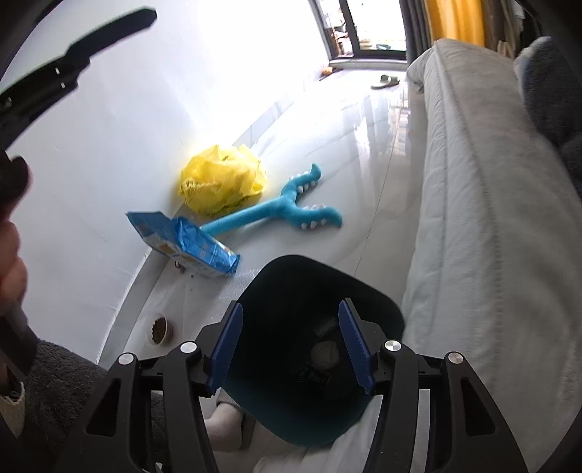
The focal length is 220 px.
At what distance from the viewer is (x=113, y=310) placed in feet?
2.111

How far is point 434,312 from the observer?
0.142 m

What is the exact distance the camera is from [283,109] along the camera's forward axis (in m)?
1.191

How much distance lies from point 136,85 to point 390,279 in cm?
102.8

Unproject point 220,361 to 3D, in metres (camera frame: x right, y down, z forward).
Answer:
(-0.028, 0.047, 0.080)

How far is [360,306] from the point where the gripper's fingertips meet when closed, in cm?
16.5

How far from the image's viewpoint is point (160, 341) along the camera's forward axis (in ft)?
2.040

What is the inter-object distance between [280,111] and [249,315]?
1.250 metres

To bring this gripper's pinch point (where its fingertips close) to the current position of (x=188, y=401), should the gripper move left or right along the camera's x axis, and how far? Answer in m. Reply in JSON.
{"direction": "left", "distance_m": 0.032}

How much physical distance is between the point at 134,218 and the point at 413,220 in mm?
780

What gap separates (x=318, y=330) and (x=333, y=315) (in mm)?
50

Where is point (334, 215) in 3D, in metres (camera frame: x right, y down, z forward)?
(0.130, -0.089, 0.656)

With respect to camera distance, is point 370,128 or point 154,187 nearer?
point 154,187

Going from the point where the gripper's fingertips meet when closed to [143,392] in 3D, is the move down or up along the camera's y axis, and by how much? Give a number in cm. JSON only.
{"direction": "down", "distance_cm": 1.9}

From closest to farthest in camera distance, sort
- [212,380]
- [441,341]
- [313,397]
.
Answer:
1. [212,380]
2. [441,341]
3. [313,397]

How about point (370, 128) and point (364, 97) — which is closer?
point (370, 128)

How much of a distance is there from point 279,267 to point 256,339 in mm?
151

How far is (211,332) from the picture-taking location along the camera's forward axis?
9.0 centimetres

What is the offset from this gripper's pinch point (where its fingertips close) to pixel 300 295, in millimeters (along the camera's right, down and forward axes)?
(18, 56, 279)

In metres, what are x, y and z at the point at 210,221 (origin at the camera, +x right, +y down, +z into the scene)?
(-0.310, -0.094, 0.822)

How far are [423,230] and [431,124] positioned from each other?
1.009 ft

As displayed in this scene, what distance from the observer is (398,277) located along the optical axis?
0.522 m

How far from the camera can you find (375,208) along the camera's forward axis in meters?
0.653

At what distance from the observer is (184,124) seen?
729 millimetres

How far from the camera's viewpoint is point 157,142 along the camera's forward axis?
66.2 cm

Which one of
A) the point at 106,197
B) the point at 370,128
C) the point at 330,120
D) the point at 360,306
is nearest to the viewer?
the point at 360,306

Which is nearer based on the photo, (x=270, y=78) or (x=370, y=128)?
(x=370, y=128)
